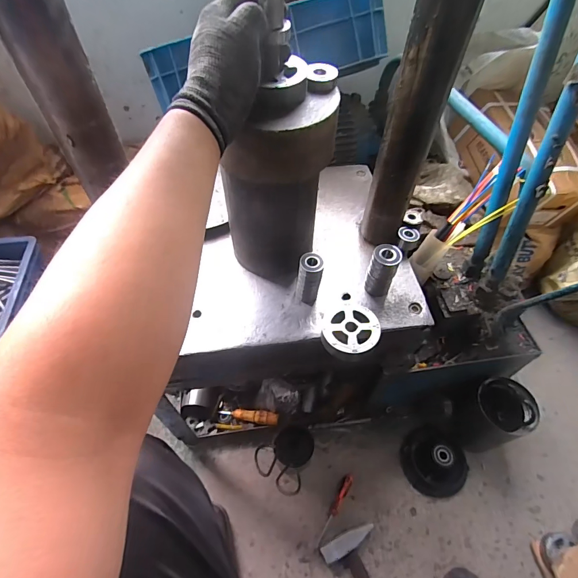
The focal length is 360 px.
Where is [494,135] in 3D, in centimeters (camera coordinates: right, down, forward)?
(34.7, -25.9, 61.2)

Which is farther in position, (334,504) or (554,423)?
(554,423)

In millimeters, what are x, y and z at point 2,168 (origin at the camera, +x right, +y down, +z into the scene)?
(-703, -297, 890)

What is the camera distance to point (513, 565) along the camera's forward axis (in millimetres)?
738

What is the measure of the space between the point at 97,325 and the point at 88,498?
0.080m

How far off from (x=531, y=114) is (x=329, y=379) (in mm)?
628

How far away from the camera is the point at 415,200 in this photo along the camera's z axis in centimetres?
77.2

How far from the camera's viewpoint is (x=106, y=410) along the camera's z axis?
184mm

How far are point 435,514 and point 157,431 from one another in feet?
2.133

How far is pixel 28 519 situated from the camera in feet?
0.482

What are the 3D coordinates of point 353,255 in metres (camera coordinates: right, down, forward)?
(0.108, -0.057, 0.611)

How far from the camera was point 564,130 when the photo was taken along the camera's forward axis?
1.433 ft

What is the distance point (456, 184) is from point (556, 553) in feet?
2.516

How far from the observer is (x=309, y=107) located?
39.1cm

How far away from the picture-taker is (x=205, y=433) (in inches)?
33.25

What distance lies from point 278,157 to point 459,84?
91.7 cm

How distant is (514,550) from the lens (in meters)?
0.748

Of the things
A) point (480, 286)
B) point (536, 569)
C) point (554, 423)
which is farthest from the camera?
point (554, 423)

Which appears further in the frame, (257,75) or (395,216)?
(395,216)

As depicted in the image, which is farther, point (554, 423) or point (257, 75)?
point (554, 423)

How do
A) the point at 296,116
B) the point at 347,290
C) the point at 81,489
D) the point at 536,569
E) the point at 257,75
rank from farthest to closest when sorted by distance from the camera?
the point at 536,569, the point at 347,290, the point at 296,116, the point at 257,75, the point at 81,489

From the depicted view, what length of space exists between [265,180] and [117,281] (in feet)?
0.848

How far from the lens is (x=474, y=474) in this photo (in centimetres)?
83.0
